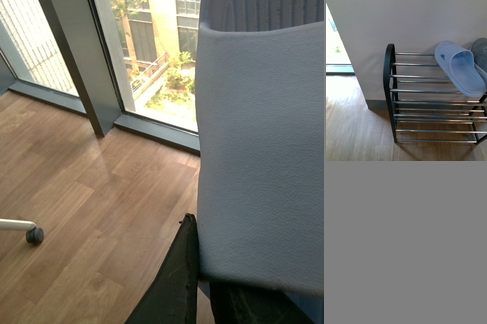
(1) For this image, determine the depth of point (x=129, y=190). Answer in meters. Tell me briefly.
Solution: It's roughly 1.024 m from the lens.
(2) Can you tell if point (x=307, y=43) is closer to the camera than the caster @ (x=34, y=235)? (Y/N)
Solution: Y.
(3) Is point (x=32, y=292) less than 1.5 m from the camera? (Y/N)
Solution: Y.
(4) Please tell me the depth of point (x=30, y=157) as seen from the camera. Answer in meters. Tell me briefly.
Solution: 1.245 m or so.
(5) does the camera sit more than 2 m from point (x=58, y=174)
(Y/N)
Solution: N.
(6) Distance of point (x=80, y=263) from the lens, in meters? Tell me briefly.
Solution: About 0.850 m.
